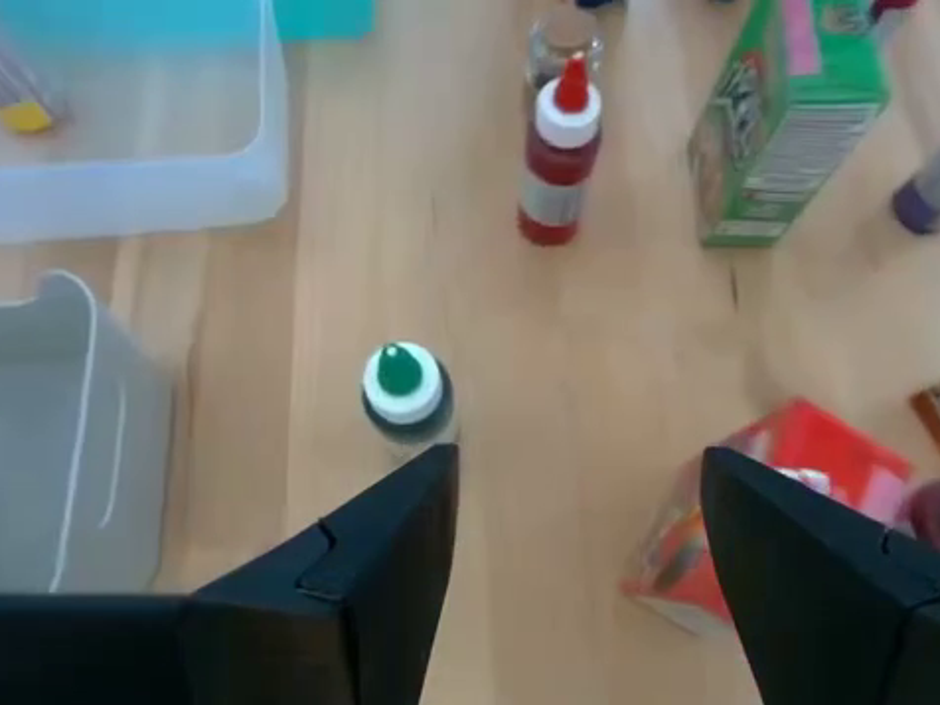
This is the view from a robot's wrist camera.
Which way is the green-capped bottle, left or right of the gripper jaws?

Left

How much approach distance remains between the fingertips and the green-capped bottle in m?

0.110 m

